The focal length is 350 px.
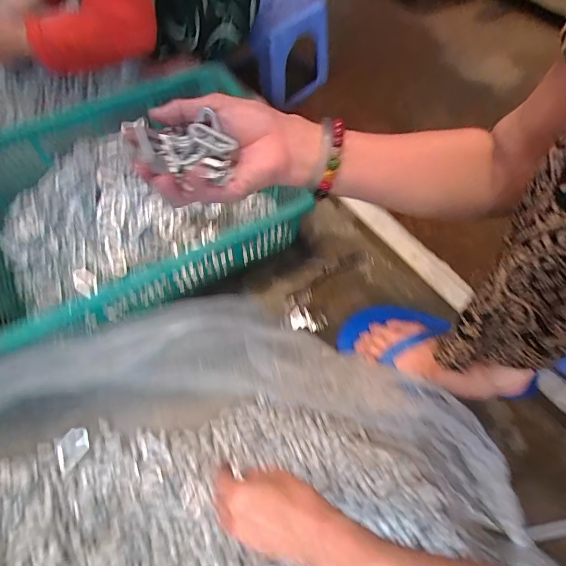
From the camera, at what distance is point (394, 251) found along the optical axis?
588 mm

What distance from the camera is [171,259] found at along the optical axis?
53.6 cm

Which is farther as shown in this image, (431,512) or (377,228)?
(377,228)

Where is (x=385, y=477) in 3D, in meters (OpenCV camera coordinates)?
(0.120, 0.226, 0.410)

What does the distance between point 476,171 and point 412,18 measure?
4.001 feet

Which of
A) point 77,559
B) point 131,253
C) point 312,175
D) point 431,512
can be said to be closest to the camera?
point 312,175

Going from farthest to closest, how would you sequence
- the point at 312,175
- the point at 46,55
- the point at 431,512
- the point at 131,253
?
the point at 46,55, the point at 131,253, the point at 431,512, the point at 312,175

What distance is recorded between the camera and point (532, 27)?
1.13 metres

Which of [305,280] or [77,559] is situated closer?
[77,559]

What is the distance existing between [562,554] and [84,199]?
2.507 ft

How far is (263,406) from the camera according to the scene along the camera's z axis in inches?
17.58

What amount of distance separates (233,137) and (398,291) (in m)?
0.36

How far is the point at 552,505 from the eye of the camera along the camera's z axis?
1.337 feet

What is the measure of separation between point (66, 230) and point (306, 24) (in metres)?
0.75

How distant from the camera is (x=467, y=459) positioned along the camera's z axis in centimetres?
38.4

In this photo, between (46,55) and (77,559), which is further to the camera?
(46,55)

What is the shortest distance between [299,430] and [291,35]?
0.86 metres

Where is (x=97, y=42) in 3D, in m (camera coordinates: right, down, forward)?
(-0.314, -0.406, 0.594)

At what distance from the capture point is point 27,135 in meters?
0.54

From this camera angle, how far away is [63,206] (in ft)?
1.75

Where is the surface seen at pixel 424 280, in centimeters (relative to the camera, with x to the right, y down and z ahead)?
(22.4, -0.4, 55.6)

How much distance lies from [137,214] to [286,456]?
0.38 m

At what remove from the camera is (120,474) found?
412 millimetres
